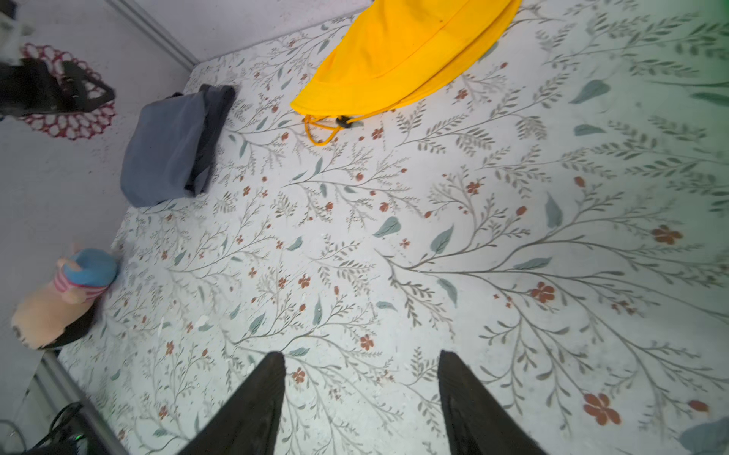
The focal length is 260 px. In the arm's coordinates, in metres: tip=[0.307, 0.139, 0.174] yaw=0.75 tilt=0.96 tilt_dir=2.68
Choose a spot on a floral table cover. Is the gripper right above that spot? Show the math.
Floral table cover: pixel (505, 226)
Spot straight below the gripper: (441, 349)
Error right in the image ≈ 0.071 m
Error up in the image ≈ 0.097 m
Image right, in the arm's axes = (cos(yaw), sin(yaw)) = (cos(0.75), sin(0.75)) = (0.732, 0.682)
Image up, in the arm's axes = (-sin(yaw), cos(yaw)) = (-0.682, 0.732)
Move = error right × image right + error up × image up = 0.071 × (0.732, 0.682) + 0.097 × (-0.682, 0.732) = (-0.014, 0.119) m
New position = tip + move = (0.307, 0.139) + (-0.014, 0.119) = (0.293, 0.258) m
Length of the move = √((-0.014)² + 0.119²) = 0.120 m
Lined up (within 0.02 m)? 0.120 ≥ 0.02, so no
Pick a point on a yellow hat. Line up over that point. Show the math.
Yellow hat: pixel (411, 43)
Spot straight below the gripper: (441, 349)
Error right in the image ≈ 0.011 m (measured parallel to the ground, though from here the point appears left of the landing spot)
Error up in the image ≈ 0.346 m
Image right, in the arm's axes = (cos(yaw), sin(yaw)) = (cos(0.75), sin(0.75)) = (0.732, 0.682)
Image up, in the arm's axes = (-sin(yaw), cos(yaw)) = (-0.682, 0.732)
Move = error right × image right + error up × image up = 0.011 × (0.732, 0.682) + 0.346 × (-0.682, 0.732) = (-0.228, 0.261) m
New position = tip + move = (0.307, 0.139) + (-0.228, 0.261) = (0.079, 0.400) m
Length of the move = √((-0.228)² + 0.261²) = 0.347 m
Lined up before moving (within 0.02 m)? 0.347 ≥ 0.02, so no
